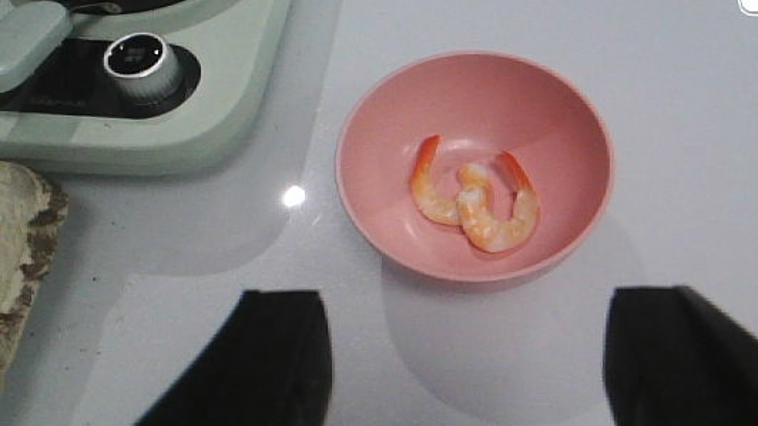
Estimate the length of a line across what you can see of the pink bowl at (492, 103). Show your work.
Actual span ≈ 13.2 cm
Edge pixels: (336, 166), (613, 166)
Span in the image = 613 − 336 = 277 px
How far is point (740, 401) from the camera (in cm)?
8.4
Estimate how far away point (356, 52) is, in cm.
46.0
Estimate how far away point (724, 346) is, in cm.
9.0
